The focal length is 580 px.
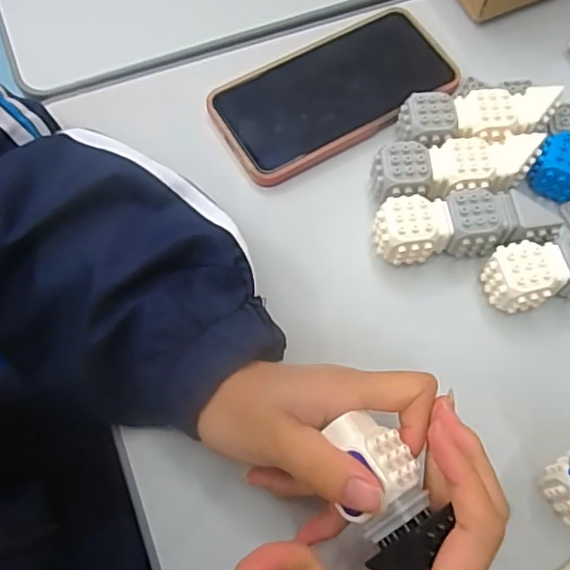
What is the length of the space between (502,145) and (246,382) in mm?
225

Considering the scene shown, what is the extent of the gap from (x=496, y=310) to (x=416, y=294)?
5.1 cm

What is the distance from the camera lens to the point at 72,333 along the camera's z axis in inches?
12.36

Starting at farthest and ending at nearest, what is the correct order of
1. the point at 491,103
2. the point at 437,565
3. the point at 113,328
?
the point at 491,103 > the point at 113,328 > the point at 437,565

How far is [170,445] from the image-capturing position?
330 millimetres

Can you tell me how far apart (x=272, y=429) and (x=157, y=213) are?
0.140 metres

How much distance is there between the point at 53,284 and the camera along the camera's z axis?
31.8cm

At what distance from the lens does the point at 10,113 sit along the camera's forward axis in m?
0.341

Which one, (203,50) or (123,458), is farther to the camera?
(203,50)

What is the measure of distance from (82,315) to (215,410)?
92mm

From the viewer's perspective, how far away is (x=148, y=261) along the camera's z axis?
31.7 centimetres

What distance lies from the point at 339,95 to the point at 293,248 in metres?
0.120

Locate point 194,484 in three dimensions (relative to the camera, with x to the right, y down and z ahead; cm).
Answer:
(-5.0, 11.1, 32.3)

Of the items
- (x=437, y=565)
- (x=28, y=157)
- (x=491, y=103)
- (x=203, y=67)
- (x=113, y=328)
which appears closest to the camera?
(x=437, y=565)

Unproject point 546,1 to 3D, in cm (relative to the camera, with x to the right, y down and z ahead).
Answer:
(20.6, -22.4, 46.1)

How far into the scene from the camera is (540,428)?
1.099ft

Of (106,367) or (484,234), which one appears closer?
(106,367)

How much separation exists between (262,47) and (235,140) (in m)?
0.088

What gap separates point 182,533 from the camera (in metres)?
0.314

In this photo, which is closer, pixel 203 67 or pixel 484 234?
pixel 484 234

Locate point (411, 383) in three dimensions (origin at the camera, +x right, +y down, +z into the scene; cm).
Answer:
(5.9, 4.6, 26.6)

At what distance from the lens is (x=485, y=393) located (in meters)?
0.343

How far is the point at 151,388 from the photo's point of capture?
301 mm
